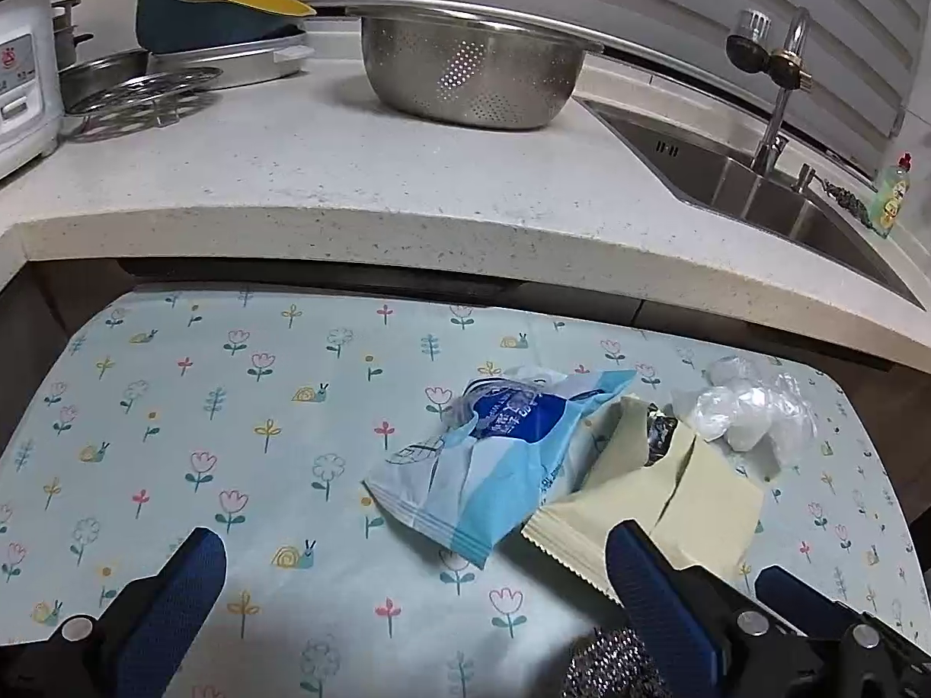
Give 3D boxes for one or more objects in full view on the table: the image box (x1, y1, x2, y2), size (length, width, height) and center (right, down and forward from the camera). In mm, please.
1. blue plastic package: [364, 370, 635, 568], [126, 68, 51], [24, 44, 218] mm

